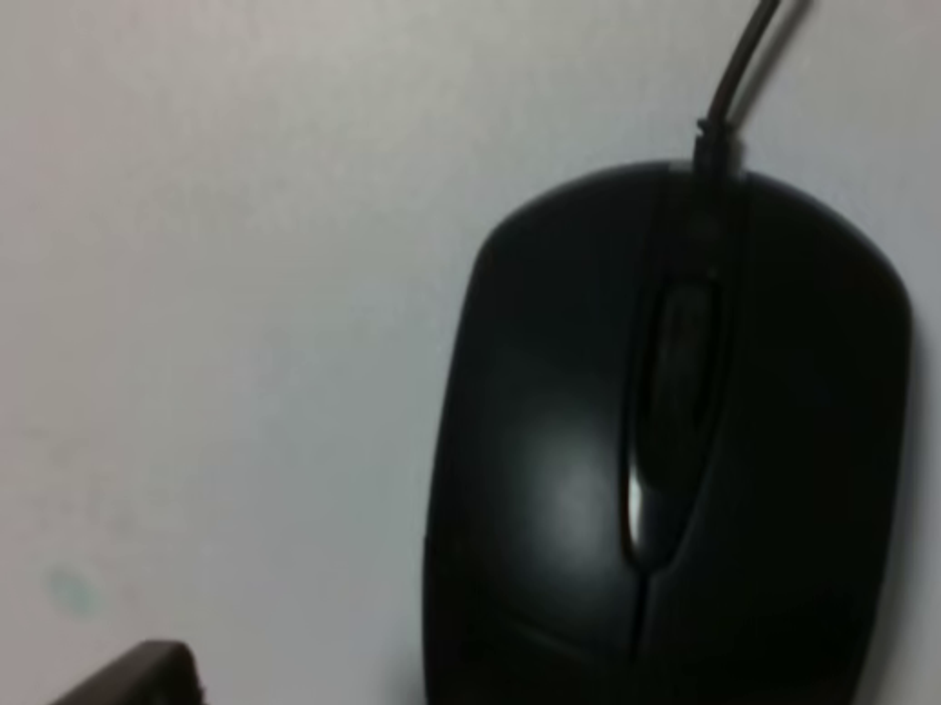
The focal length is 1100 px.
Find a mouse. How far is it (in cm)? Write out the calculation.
Location: (667, 467)
Opposite edges: (441, 416), (899, 465)
Apparent size = √((899 - 441)² + (465 - 416)²) = 461 px
True size ≈ 5.5 cm
Distance = focal length · true size / apparent size = 1100 · 5.5 / 461 = 13.1 cm
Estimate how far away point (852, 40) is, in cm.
15.0
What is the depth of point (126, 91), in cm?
16.1
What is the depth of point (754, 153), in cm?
15.4
